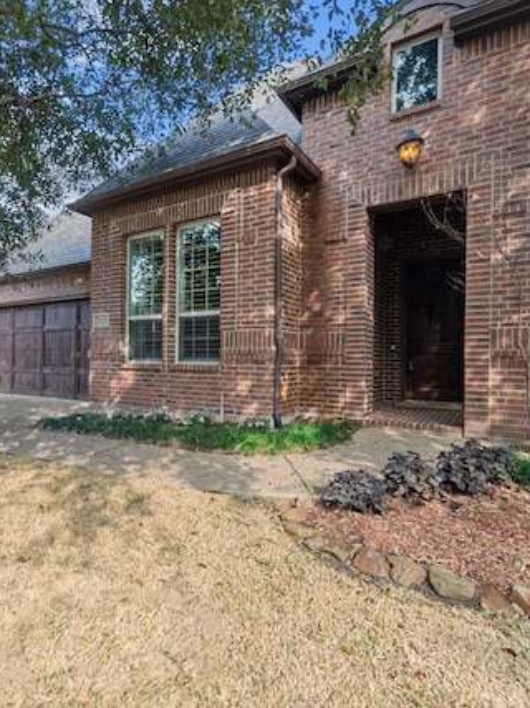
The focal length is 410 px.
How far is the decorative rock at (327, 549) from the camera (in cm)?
246.0
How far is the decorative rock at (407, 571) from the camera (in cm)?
218.2
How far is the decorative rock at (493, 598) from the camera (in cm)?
195.8
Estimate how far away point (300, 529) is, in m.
2.66
